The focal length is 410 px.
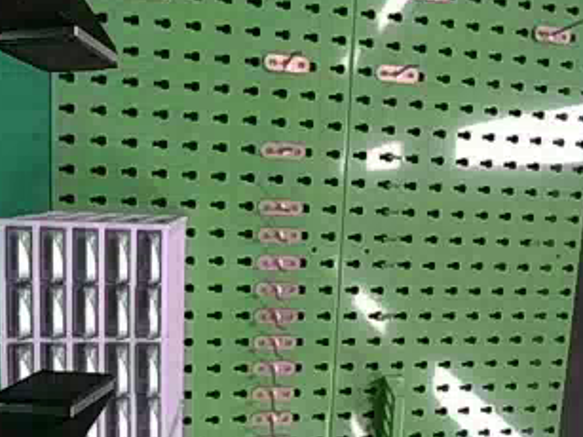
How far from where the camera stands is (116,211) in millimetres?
713

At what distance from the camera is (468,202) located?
0.77m

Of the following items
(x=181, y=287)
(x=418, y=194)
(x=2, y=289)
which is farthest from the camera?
(x=418, y=194)

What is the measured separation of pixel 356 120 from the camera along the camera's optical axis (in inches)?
28.77

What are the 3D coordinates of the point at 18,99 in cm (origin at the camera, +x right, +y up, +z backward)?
(-38.5, 16.7, -59.4)

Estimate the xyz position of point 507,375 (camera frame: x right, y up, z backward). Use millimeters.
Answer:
(442, -320, -808)

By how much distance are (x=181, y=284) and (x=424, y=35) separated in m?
0.61

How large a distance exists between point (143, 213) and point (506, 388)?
0.78 meters

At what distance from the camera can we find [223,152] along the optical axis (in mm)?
716

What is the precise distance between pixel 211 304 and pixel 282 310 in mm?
127

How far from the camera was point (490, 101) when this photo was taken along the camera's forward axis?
750 mm

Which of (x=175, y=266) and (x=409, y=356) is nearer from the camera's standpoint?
(x=175, y=266)

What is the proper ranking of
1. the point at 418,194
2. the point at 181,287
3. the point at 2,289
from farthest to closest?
the point at 418,194, the point at 181,287, the point at 2,289

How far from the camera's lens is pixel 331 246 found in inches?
29.48

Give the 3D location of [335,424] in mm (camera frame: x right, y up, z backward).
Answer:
(85, -398, -784)

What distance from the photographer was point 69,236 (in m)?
0.56

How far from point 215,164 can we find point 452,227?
0.46 metres

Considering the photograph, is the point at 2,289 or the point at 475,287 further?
the point at 475,287

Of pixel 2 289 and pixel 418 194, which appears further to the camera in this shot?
pixel 418 194

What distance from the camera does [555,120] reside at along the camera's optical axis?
2.506ft

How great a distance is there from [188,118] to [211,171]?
4.11 inches

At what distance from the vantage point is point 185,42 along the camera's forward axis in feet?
2.28

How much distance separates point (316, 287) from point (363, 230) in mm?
137
